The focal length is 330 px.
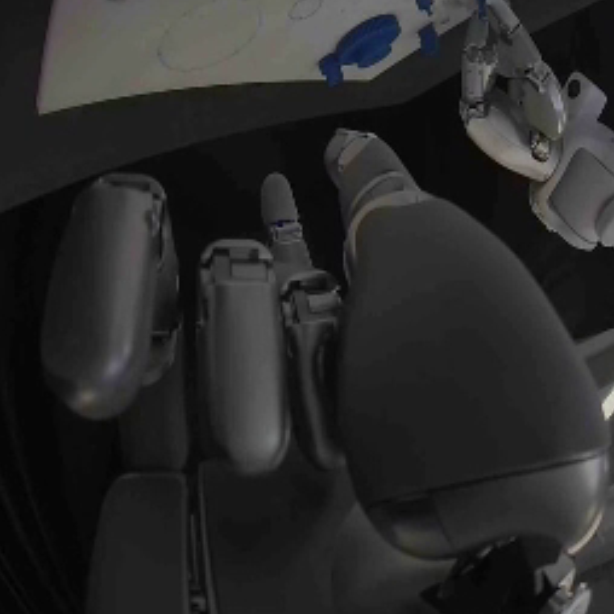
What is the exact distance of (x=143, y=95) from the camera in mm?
185

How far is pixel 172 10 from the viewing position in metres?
0.122

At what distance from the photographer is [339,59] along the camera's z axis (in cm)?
24.9

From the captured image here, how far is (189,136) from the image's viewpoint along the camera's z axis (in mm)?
303

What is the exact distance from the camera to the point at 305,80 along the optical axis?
0.303m

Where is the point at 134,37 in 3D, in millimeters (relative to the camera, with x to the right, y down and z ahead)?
(-90, -99, 125)

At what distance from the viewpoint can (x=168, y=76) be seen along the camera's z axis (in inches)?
6.88

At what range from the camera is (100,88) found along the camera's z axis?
0.147m

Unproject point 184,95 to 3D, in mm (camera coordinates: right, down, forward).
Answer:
(-97, -122, 215)

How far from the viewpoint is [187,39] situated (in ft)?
0.490

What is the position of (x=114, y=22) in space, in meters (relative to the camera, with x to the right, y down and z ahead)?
(-0.092, -0.094, 0.109)

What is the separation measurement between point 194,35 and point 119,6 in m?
0.054

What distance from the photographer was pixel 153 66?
0.157m

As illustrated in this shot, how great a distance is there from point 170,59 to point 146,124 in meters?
0.085
